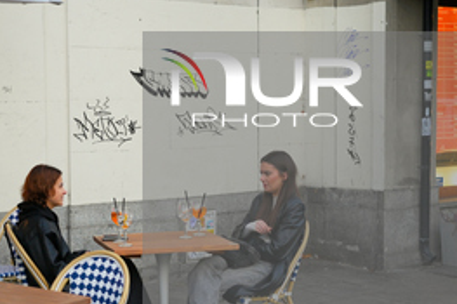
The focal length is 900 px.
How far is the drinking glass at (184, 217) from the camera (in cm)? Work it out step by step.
Endpoints: (183, 199), (184, 235)
True size ≈ 25.2 cm
Size in pixels = √((184 - 183)² + (235 - 199)²) = 36 px
Distance from the camera = focal length · true size / size in pixels = 900 · 25.2 / 36 = 630.0 cm
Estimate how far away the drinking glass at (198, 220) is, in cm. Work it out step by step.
Endpoints: (200, 205), (197, 232)
True size ≈ 19.4 cm
Size in pixels = √((200 - 197)² + (232 - 205)²) = 27 px
Distance from the camera = focal length · true size / size in pixels = 900 · 19.4 / 27 = 646.7 cm
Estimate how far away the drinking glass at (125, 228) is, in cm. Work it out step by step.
Endpoints: (124, 210), (124, 247)
True size ≈ 25.6 cm
Size in pixels = 247 - 210 = 37 px
Distance from the camera = focal length · true size / size in pixels = 900 · 25.6 / 37 = 622.7 cm
